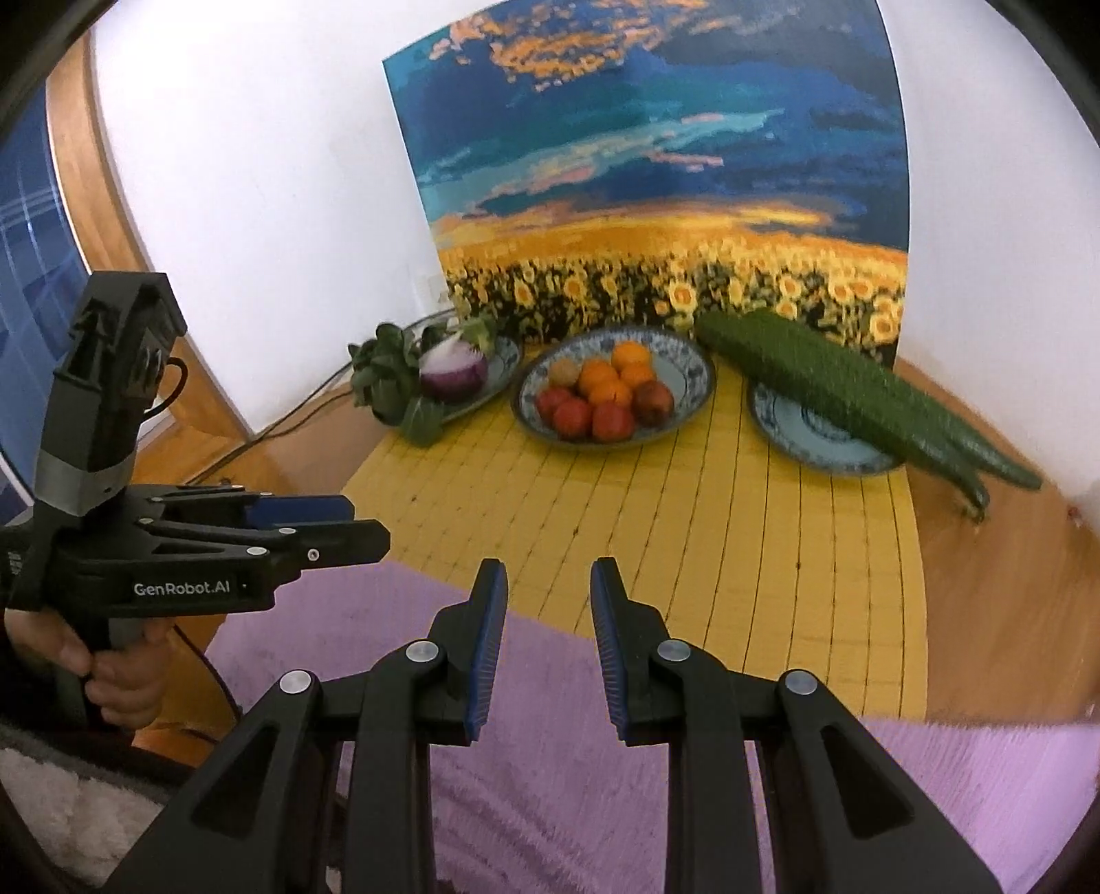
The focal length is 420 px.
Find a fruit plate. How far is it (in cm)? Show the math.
Location: (681, 364)
Edges: (512, 400), (715, 376)
Span in pixels = sqrt((715 - 512)^2 + (400 - 376)^2) = 204 px
Real span ≈ 17.6 cm
Depth = focal length * real span / span in pixels = 420 * 17.6 / 204 = 36.2 cm
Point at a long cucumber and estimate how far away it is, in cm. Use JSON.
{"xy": [850, 371], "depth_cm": 24.6}
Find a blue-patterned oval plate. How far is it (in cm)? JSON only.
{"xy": [796, 430], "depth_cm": 27.8}
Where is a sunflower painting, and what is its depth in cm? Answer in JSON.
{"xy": [651, 162], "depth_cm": 29.3}
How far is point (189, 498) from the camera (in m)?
0.147
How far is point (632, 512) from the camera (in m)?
0.273
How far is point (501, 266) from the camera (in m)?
0.429
